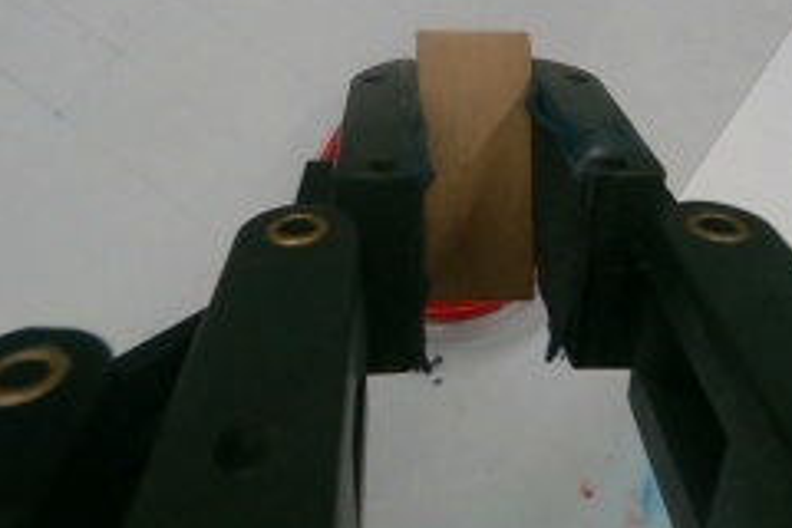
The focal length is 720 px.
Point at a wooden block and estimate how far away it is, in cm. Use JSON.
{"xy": [473, 64], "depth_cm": 9.9}
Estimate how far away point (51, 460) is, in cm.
5.2
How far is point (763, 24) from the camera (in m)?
0.238
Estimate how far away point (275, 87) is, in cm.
24.1
